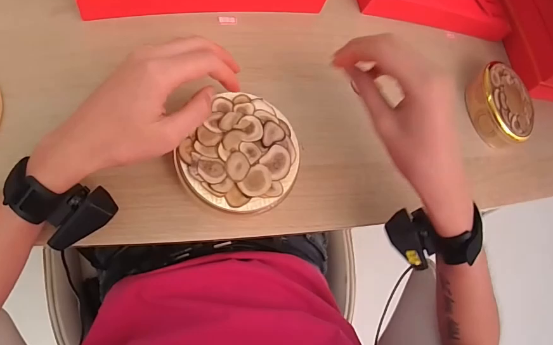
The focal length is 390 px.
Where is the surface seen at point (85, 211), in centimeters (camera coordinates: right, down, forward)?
(-15.5, 3.3, 29.0)

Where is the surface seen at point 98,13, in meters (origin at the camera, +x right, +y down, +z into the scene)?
(-0.186, -0.181, 0.373)

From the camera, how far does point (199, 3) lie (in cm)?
40.1

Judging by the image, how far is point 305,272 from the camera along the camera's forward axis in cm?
47.2

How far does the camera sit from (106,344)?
347 mm

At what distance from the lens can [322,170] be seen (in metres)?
0.425

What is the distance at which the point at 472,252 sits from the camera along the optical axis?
0.323 meters

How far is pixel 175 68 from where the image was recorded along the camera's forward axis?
27.1 centimetres

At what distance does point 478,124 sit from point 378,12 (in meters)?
0.207

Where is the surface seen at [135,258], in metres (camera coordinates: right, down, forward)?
(-0.184, 0.115, 0.483)

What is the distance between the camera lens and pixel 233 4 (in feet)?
1.358

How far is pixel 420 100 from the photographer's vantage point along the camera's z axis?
0.279 m

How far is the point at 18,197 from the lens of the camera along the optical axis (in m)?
0.249
